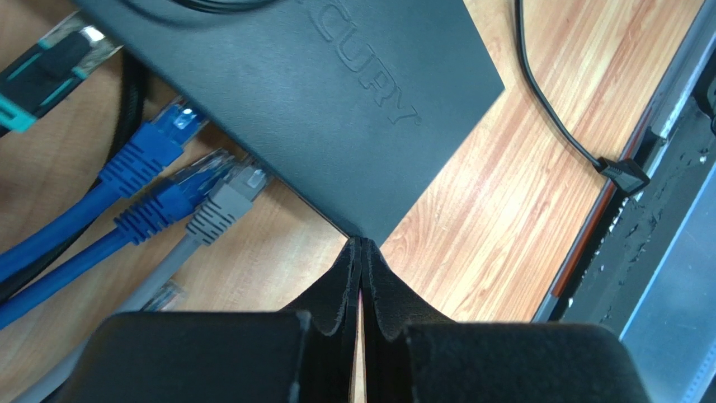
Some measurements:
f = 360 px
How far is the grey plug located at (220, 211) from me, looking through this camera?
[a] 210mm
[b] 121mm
b

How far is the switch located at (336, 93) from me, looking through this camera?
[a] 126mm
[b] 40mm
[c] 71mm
a

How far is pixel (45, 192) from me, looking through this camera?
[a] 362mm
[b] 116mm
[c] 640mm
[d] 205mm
b

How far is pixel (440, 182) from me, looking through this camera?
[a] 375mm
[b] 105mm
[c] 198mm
c

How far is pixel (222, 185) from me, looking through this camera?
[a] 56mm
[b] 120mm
b

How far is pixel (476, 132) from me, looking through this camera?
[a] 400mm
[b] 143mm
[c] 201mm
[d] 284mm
c

